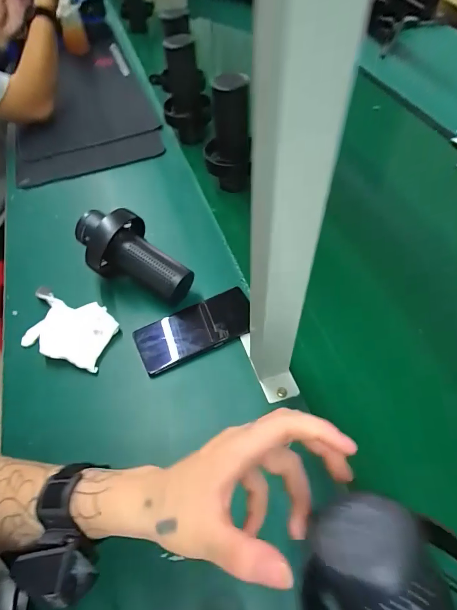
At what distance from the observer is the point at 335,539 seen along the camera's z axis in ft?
0.575

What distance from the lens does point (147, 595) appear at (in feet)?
1.050

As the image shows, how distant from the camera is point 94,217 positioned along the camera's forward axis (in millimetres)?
496

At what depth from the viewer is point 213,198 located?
27.49 inches

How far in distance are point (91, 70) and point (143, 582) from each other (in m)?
1.068

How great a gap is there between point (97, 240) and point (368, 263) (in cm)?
55.4

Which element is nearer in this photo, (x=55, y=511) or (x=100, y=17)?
(x=55, y=511)

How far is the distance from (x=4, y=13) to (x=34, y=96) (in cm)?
16.4

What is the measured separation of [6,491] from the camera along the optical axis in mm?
282

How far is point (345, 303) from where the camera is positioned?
827mm

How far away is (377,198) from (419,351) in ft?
1.146

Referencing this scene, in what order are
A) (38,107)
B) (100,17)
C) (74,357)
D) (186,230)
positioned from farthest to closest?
(100,17)
(38,107)
(186,230)
(74,357)

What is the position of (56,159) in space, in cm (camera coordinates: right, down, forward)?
(-34.9, -29.5, 73.8)

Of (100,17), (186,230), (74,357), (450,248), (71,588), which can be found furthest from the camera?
(100,17)

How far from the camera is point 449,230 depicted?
698 mm

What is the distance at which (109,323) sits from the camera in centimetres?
47.3

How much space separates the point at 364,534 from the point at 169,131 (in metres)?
0.762

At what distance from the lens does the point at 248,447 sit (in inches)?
8.40

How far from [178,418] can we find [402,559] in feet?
1.136

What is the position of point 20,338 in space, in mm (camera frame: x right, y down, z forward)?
(-280, 46, 477)

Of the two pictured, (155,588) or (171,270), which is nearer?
(155,588)

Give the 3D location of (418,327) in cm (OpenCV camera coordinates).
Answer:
(41.5, 4.9, 79.5)

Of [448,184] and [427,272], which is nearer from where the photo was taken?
[448,184]
